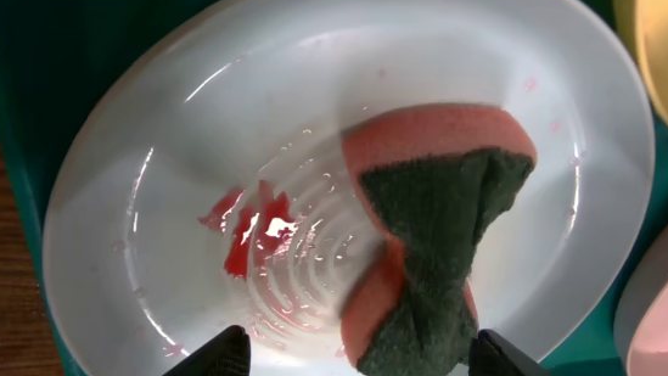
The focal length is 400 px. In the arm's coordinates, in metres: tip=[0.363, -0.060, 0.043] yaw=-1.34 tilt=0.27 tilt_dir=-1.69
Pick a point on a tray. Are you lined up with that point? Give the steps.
Tray: pixel (61, 37)
Spot straight below the gripper: (323, 233)
Error right in the picture: about -0.058 m
Error up in the picture: about 0.064 m
Picture right, in the arm's axes = (cos(yaw), sin(yaw)) = (cos(-1.34), sin(-1.34)) = (0.229, -0.973)
Picture up, in the arm's axes = (-sin(yaw), cos(yaw)) = (0.973, 0.229)
Move = error right * picture right + error up * picture up = -0.058 * (0.229, -0.973) + 0.064 * (0.973, 0.229) = (0.049, 0.071) m
Goal = tip + move = (0.363, -0.060) + (0.049, 0.071) = (0.412, 0.011) m
Length of the move = sqrt(0.049^2 + 0.071^2) = 0.086 m
Lined up (within 0.02 m)? 0.086 >= 0.02, so no
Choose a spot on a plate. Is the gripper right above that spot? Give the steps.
Plate: pixel (296, 60)
Spot straight below the gripper: (323, 233)
Error right in the picture: about -0.005 m
Error up in the picture: about 0.058 m
Picture right, in the arm's axes = (cos(yaw), sin(yaw)) = (cos(-1.34), sin(-1.34)) = (0.229, -0.973)
Picture up, in the arm's axes = (-sin(yaw), cos(yaw)) = (0.973, 0.229)
Move = error right * picture right + error up * picture up = -0.005 * (0.229, -0.973) + 0.058 * (0.973, 0.229) = (0.055, 0.018) m
Goal = tip + move = (0.363, -0.060) + (0.055, 0.018) = (0.418, -0.042) m
Length of the move = sqrt(0.055^2 + 0.018^2) = 0.058 m
Lined up (within 0.02 m)? 0.058 >= 0.02, so no
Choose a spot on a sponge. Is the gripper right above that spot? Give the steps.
Sponge: pixel (439, 157)
Spot straight below the gripper: (323, 233)
Error right in the picture: about 0.025 m
Error up in the picture: about 0.038 m
Picture right, in the arm's axes = (cos(yaw), sin(yaw)) = (cos(-1.34), sin(-1.34)) = (0.229, -0.973)
Picture up, in the arm's axes = (-sin(yaw), cos(yaw)) = (0.973, 0.229)
Move = error right * picture right + error up * picture up = 0.025 * (0.229, -0.973) + 0.038 * (0.973, 0.229) = (0.043, -0.016) m
Goal = tip + move = (0.363, -0.060) + (0.043, -0.016) = (0.406, -0.076) m
Length of the move = sqrt(0.043^2 + (-0.016)^2) = 0.046 m
Lined up (within 0.02 m)? 0.046 >= 0.02, so no
